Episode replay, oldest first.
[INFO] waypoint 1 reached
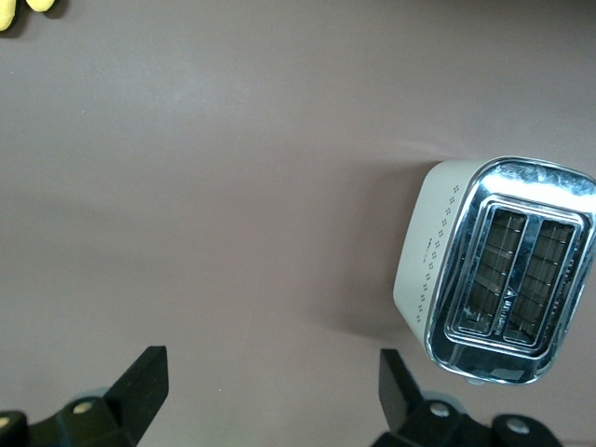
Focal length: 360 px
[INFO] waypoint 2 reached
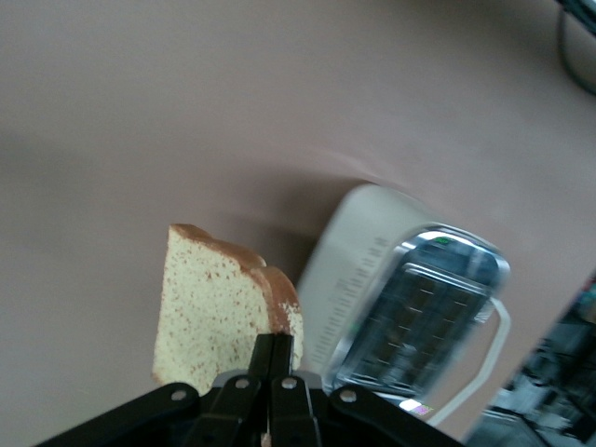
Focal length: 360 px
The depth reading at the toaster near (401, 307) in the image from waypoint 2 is 38.1 cm.
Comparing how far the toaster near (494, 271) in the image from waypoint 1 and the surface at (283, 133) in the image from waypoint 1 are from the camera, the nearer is the toaster near (494, 271) in the image from waypoint 1.
